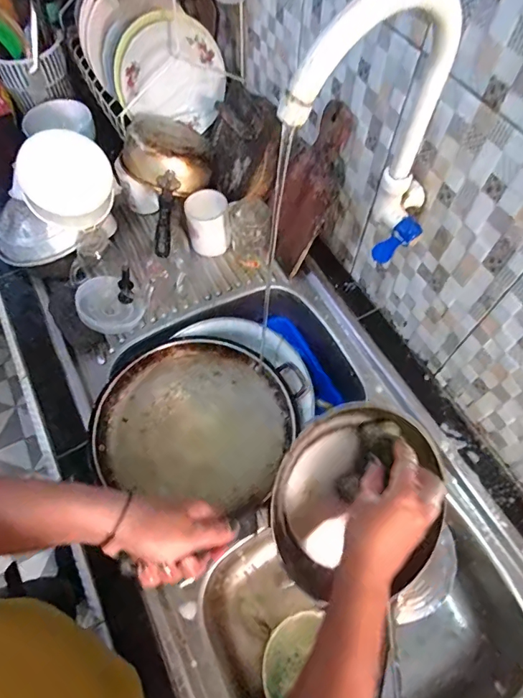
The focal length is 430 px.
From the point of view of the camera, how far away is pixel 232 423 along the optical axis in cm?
71.3

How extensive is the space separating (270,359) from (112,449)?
0.304 meters

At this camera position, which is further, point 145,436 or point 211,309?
point 211,309

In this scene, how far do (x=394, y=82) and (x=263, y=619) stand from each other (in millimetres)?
810

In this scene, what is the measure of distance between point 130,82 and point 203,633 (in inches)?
38.27

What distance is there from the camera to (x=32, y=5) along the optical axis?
879 mm

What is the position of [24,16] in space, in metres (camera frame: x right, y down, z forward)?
(-0.490, -0.685, 0.886)

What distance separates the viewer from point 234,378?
2.431 ft

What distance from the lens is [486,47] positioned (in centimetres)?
41.2

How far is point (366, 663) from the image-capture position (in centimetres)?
38.4

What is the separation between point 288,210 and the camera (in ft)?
2.496

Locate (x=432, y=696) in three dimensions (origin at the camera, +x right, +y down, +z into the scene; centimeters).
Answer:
(24.9, 50.3, 62.1)

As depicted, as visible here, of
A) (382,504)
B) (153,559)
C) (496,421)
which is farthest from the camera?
(496,421)

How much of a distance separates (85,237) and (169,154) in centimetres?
22.1

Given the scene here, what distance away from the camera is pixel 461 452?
26.50 inches

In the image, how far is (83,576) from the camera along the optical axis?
2.006ft

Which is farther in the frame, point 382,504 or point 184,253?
point 184,253

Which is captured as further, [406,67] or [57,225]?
[57,225]

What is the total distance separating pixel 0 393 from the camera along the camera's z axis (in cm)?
166.7

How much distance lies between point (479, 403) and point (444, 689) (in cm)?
41.8

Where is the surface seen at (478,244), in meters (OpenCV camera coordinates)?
(0.267, -0.128, 0.526)

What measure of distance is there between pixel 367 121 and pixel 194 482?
595 mm

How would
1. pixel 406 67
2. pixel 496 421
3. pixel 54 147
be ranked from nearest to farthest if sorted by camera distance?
pixel 406 67
pixel 496 421
pixel 54 147
